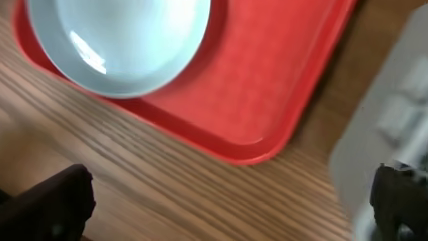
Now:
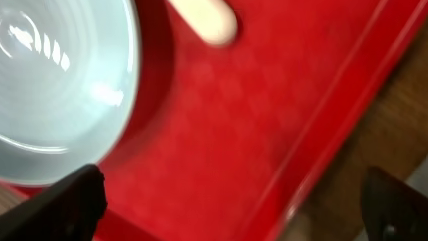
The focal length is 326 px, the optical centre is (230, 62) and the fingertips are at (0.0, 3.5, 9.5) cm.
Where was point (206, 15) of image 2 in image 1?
out of view
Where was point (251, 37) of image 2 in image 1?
out of view
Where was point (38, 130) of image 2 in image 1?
[133, 66]
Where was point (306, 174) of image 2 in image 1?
[314, 71]
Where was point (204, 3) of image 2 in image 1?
out of view
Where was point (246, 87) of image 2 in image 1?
[275, 18]
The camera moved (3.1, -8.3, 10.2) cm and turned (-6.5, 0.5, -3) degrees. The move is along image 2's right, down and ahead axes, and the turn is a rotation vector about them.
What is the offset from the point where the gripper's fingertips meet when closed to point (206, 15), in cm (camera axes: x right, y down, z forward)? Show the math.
Match in image 1: out of view, so can't triangulate
Estimated depth ≈ 16.6 cm
Right of the camera = (x − centre x) × depth ÷ focal length = (206 − 230) × 16.6 ÷ 326 = -1.2 cm
Down from the camera = (y − centre y) × depth ÷ focal length = (15 − 62) × 16.6 ÷ 326 = -2.4 cm
Offset = (right, down, depth) − fingertips = (-1.2, -2.4, 16.6) − (0.0, 3.5, 9.5) = (-1.2, -5.9, 7.1) cm
Between the fingers? no
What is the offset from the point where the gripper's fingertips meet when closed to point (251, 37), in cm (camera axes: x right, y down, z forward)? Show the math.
Match in image 1: out of view, so can't triangulate
Estimated depth ≈ 17.3 cm
Right of the camera = (x − centre x) × depth ÷ focal length = (251 − 230) × 17.3 ÷ 326 = 1.1 cm
Down from the camera = (y − centre y) × depth ÷ focal length = (37 − 62) × 17.3 ÷ 326 = -1.3 cm
Offset = (right, down, depth) − fingertips = (1.1, -1.3, 17.3) − (0.0, 3.5, 9.5) = (1.1, -4.8, 7.8) cm
Between the fingers? no
